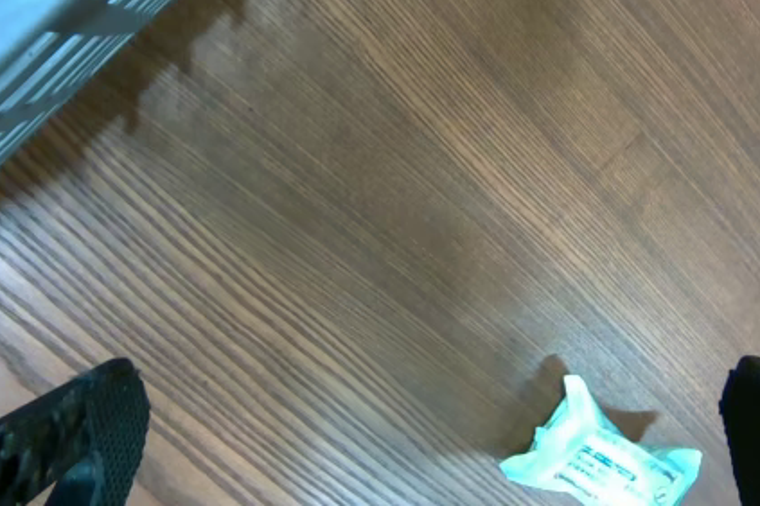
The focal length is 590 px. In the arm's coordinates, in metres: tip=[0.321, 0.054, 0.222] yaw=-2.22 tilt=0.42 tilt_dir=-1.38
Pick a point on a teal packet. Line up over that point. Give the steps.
Teal packet: at (583, 462)
Spot straight below the gripper: (313, 183)
Gap right in the image: about 0.152 m
Gap up in the image: about -0.171 m
Image right, in the arm's axes = (cos(yaw), sin(yaw)) = (cos(-2.22), sin(-2.22)) = (-0.605, -0.797)
Image up, in the arm's axes = (-sin(yaw), cos(yaw)) = (0.797, -0.605)
Move = gap right * image right + gap up * image up = 0.152 * (-0.605, -0.797) + (-0.171) * (0.797, -0.605) = (-0.228, -0.018) m
Goal = tip + move = (0.321, 0.054) + (-0.228, -0.018) = (0.093, 0.036) m
Distance to move = sqrt((-0.228)^2 + (-0.018)^2) = 0.229 m
Lined up before moving (within 0.02 m)? 0.229 >= 0.02, so no
